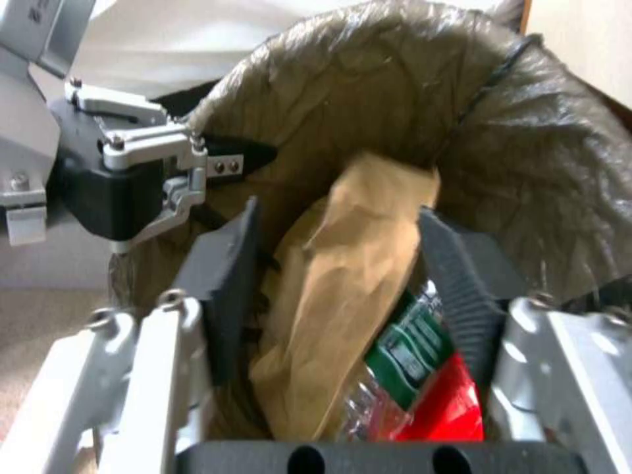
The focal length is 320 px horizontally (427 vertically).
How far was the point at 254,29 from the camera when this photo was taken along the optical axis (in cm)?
41.2

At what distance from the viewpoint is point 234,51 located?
16.48 inches

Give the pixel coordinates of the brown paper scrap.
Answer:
[336,276]

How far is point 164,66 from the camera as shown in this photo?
1.338 ft

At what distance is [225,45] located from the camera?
1.350ft

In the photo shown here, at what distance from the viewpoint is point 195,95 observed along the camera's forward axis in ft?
1.48

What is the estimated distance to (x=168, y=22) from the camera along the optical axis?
0.38m

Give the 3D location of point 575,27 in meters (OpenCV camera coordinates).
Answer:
(0.342, -0.208, 0.418)

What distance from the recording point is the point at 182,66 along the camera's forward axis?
0.41 meters

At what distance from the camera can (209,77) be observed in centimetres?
43.3
